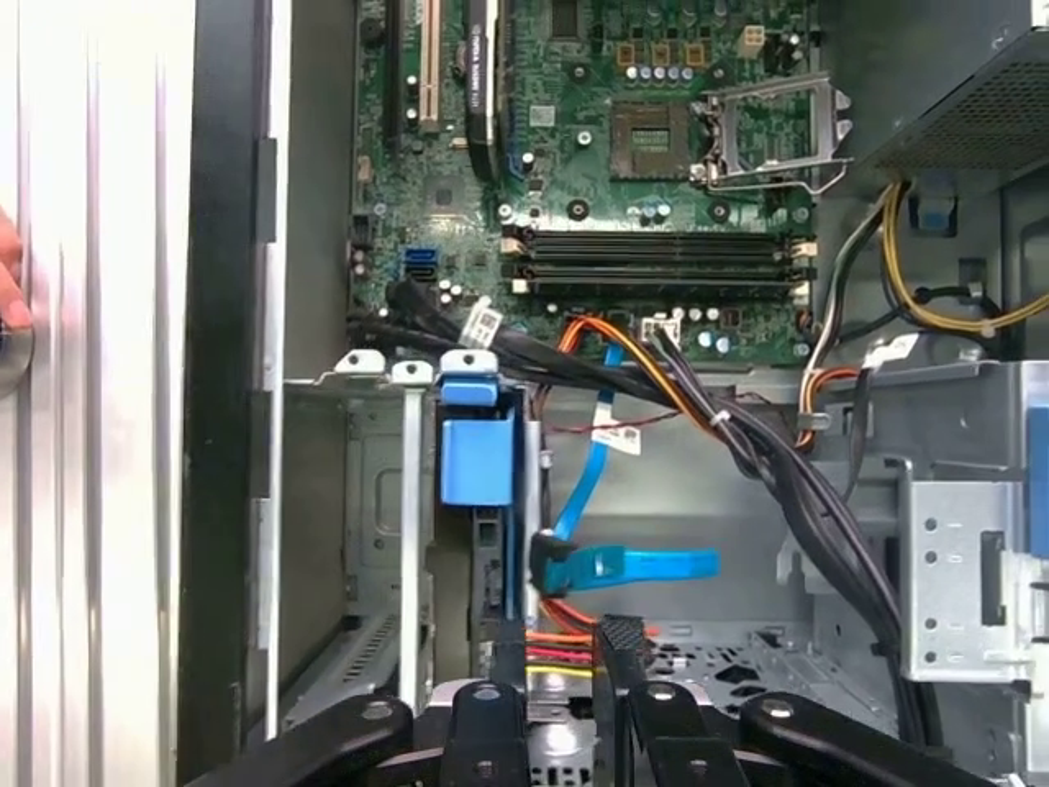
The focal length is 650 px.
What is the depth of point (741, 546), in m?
0.359
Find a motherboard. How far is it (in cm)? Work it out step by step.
Position in the image: (541, 140)
Endpoints: (353, 176), (797, 183)
Size in the image = sqrt((797 - 353)^2 + (183 - 176)^2) = 444 px
Actual size: about 23.3 cm
Depth = focal length * actual size / size in the image = 650 * 23.3 / 444 = 34.1 cm
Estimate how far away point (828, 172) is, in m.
0.326
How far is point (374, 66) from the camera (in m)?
0.353
